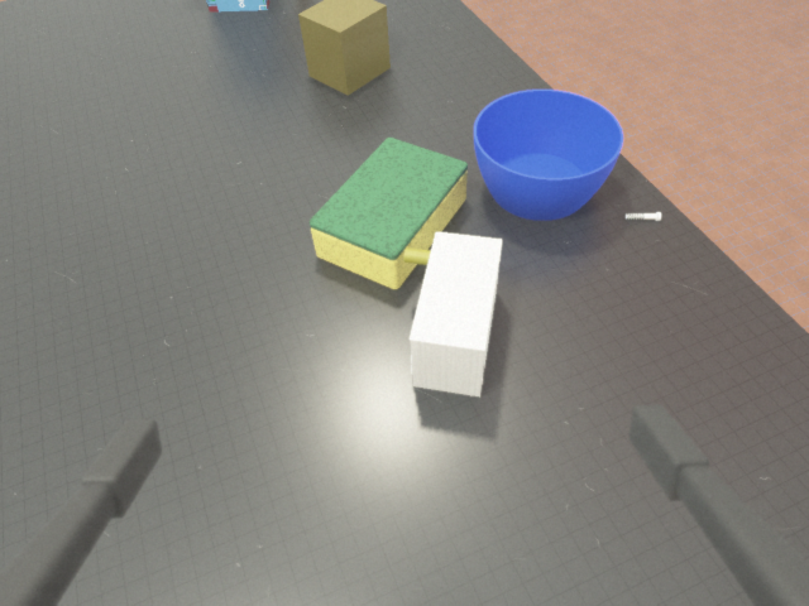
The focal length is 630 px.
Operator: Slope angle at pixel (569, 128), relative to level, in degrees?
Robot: 73
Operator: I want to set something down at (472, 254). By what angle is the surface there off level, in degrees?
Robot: 0
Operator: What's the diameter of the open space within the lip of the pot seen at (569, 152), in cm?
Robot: 11
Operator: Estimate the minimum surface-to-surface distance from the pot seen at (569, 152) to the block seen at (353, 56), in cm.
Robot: 16
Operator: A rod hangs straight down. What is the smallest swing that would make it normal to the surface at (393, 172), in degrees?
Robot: 0
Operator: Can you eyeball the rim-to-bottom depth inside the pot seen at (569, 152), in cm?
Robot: 5
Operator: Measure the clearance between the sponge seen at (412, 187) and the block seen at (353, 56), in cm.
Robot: 13
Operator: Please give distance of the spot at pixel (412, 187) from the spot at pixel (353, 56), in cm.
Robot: 20
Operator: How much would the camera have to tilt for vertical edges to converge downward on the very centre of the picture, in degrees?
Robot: 39
